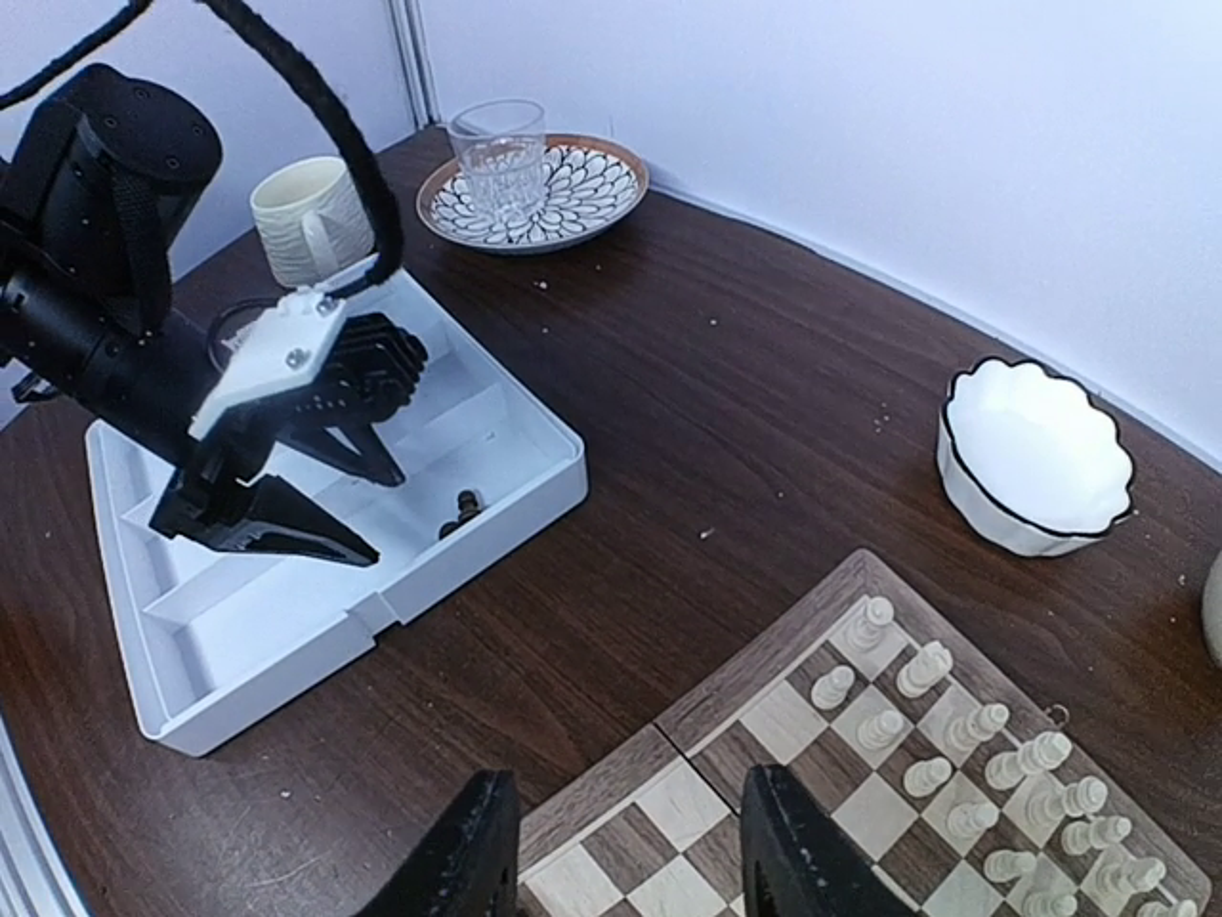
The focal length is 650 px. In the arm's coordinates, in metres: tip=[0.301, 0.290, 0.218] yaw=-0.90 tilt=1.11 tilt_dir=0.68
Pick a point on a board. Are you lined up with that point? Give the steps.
Board: pixel (634, 841)
Going straight down, the gripper lands at: (645, 866)
Offset right in the picture: about -0.004 m
Offset up in the picture: about 0.011 m
Picture right, in the arm's axes = (cos(yaw), sin(yaw)) = (cos(-0.90), sin(-0.90)) = (0.622, -0.783)
Picture up, in the arm's axes = (-sin(yaw), cos(yaw)) = (0.783, 0.622)
Move = offset right * picture right + offset up * picture up = -0.004 * (0.622, -0.783) + 0.011 * (0.783, 0.622) = (0.006, 0.010) m
New position = tip + move = (0.301, 0.290) + (0.006, 0.010) = (0.307, 0.300) m
Distance to move = sqrt(0.006^2 + 0.010^2) = 0.012 m
Lined up (within 0.02 m)? 0.012 < 0.02, so yes
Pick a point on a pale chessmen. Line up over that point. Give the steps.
Pale chessmen: pixel (829, 692)
Going straight down, the gripper lands at: (645, 866)
Offset right in the picture: about 0.084 m
Offset up in the picture: about 0.070 m
Picture right, in the arm's axes = (cos(yaw), sin(yaw)) = (cos(-0.90), sin(-0.90)) = (0.622, -0.783)
Picture up, in the arm's axes = (-sin(yaw), cos(yaw)) = (0.783, 0.622)
Move = offset right * picture right + offset up * picture up = 0.084 * (0.622, -0.783) + 0.070 * (0.783, 0.622) = (0.107, -0.022) m
New position = tip + move = (0.301, 0.290) + (0.107, -0.022) = (0.408, 0.268) m
Distance to move = sqrt(0.107^2 + (-0.022)^2) = 0.109 m
Already lined up (within 0.02 m)? 0.109 >= 0.02, so no
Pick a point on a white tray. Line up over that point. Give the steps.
White tray: pixel (226, 635)
Going straight down, the gripper lands at: (645, 866)
Offset right in the picture: about -0.238 m
Offset up in the picture: about 0.109 m
Picture right, in the arm's axes = (cos(yaw), sin(yaw)) = (cos(-0.90), sin(-0.90)) = (0.622, -0.783)
Picture up, in the arm's axes = (-sin(yaw), cos(yaw)) = (0.783, 0.622)
Move = offset right * picture right + offset up * picture up = -0.238 * (0.622, -0.783) + 0.109 * (0.783, 0.622) = (-0.063, 0.254) m
New position = tip + move = (0.301, 0.290) + (-0.063, 0.254) = (0.238, 0.544) m
Distance to move = sqrt((-0.063)^2 + 0.254^2) = 0.262 m
Already lined up (within 0.02 m)? 0.262 >= 0.02, so no
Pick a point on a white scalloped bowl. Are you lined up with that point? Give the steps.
White scalloped bowl: pixel (1033, 463)
Going straight down, the gripper lands at: (645, 866)
Offset right in the picture: about 0.265 m
Offset up in the picture: about 0.213 m
Picture right, in the arm's axes = (cos(yaw), sin(yaw)) = (cos(-0.90), sin(-0.90)) = (0.622, -0.783)
Picture up, in the arm's axes = (-sin(yaw), cos(yaw)) = (0.783, 0.622)
Move = offset right * picture right + offset up * picture up = 0.265 * (0.622, -0.783) + 0.213 * (0.783, 0.622) = (0.332, -0.075) m
New position = tip + move = (0.301, 0.290) + (0.332, -0.075) = (0.633, 0.215) m
Distance to move = sqrt(0.332^2 + (-0.075)^2) = 0.340 m
Lined up (within 0.02 m)? 0.340 >= 0.02, so no
